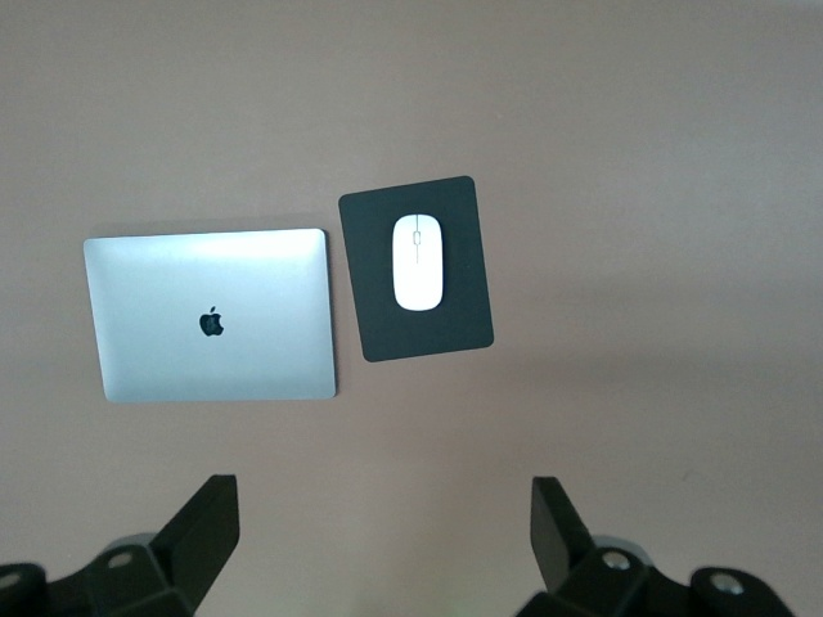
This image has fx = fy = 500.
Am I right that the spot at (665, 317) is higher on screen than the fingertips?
yes

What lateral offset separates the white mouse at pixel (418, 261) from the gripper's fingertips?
right 1.3 cm

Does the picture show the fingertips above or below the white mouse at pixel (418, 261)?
below

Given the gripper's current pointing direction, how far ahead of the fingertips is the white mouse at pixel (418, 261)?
43.3 cm

